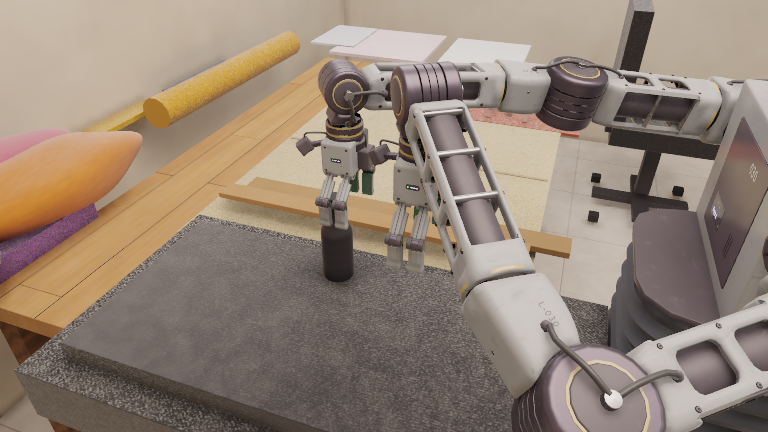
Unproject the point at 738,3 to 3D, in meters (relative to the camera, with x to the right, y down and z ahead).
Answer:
(1.964, -1.177, 3.001)

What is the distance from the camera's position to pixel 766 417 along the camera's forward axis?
819 mm

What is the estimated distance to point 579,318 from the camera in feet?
3.386

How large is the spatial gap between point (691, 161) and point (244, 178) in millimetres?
2966

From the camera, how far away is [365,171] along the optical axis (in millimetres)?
1013

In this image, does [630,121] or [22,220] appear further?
[630,121]

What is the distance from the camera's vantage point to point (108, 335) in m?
0.934

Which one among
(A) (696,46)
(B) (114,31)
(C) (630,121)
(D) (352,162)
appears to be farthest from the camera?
(A) (696,46)

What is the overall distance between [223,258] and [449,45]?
9.661 ft

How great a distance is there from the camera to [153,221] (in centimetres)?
151.4

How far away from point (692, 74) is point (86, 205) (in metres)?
3.313

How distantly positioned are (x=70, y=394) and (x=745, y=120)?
115.8 centimetres

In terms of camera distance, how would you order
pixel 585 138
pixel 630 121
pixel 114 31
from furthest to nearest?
pixel 585 138, pixel 630 121, pixel 114 31

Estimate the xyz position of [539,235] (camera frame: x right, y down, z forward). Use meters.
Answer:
(0.398, 0.050, 1.388)

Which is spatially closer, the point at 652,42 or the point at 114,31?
the point at 114,31

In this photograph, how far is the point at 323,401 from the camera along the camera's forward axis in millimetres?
823

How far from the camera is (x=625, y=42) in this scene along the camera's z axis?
2383 mm

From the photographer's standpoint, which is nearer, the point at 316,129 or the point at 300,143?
the point at 300,143

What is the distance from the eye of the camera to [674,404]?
1.473 ft

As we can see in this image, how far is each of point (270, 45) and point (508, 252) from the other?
2309mm

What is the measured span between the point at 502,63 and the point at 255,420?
704 mm

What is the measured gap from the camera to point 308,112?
2.174m

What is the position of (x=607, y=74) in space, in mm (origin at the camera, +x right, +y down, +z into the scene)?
(386, -244, 936)
